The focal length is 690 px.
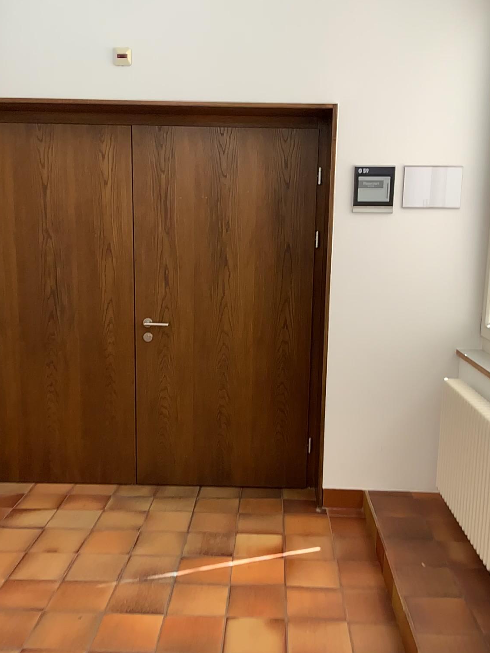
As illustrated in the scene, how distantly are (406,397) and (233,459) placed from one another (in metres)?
1.12

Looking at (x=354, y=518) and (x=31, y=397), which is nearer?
(x=354, y=518)

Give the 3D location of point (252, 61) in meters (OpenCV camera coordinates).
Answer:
(0.04, -1.35, 3.59)

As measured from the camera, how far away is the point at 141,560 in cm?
324

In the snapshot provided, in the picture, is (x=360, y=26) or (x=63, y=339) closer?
(x=360, y=26)

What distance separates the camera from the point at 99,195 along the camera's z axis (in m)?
3.98

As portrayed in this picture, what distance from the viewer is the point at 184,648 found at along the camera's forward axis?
259 cm

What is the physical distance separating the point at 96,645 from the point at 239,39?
2888 mm

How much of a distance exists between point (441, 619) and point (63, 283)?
8.85ft

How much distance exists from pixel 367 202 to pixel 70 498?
2.33m

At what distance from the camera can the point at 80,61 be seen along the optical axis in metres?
3.63

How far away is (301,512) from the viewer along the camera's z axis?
3828 mm

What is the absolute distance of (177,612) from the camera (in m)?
2.82

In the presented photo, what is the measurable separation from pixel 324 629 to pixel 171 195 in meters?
2.42

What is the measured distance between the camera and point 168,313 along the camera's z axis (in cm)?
407

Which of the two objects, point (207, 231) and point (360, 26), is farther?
point (207, 231)

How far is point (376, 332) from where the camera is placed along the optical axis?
3772 mm

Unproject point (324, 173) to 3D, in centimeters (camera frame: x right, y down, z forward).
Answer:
(45, -87, 394)

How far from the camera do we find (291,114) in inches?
150

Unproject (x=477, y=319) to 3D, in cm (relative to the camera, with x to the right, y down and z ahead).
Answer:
(126, -4, 374)

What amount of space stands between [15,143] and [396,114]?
6.93ft
